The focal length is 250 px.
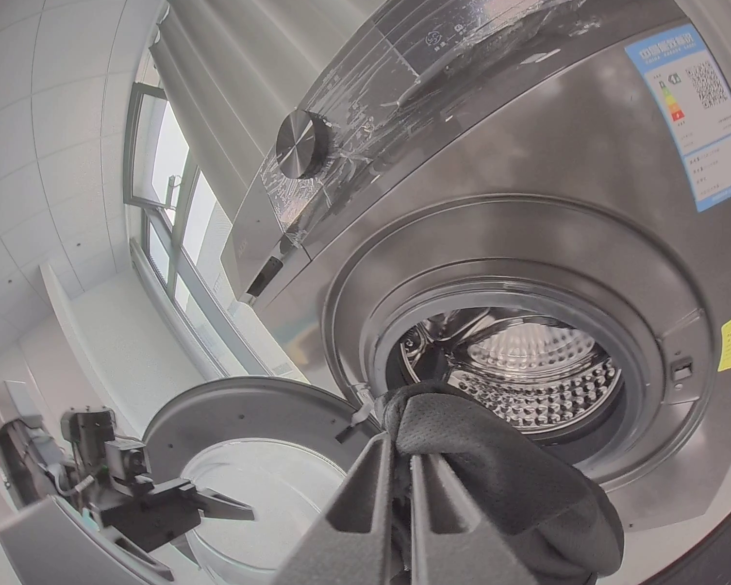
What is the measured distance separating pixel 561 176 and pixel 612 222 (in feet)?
0.15

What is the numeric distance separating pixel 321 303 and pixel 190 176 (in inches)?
83.20

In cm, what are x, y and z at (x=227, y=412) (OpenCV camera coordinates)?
(-19.0, 16.0, 30.2)

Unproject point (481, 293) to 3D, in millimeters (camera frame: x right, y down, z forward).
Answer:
(91, 1, 186)

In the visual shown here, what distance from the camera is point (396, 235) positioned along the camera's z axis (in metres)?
0.20

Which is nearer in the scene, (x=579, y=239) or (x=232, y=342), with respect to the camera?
(x=579, y=239)

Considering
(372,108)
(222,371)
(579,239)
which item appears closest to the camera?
(579,239)

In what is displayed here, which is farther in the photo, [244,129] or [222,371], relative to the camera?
[222,371]

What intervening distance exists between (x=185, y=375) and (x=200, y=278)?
54.82 inches

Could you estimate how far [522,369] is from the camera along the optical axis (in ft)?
1.61

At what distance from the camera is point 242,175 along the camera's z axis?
977 mm

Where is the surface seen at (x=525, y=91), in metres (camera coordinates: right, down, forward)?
(0.089, -0.119, 0.105)

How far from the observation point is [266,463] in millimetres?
295

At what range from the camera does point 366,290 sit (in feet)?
0.85

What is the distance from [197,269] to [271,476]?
2.63 meters

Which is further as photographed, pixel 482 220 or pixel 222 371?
pixel 222 371

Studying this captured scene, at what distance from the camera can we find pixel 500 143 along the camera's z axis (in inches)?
5.06

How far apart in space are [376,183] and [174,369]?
364.4cm

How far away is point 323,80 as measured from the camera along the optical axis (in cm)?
17.3

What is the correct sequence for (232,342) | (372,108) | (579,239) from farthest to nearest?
(232,342) → (372,108) → (579,239)

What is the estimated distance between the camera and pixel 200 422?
292 mm

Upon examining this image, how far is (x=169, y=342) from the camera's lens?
2752 mm

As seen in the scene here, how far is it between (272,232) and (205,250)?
2.26 m
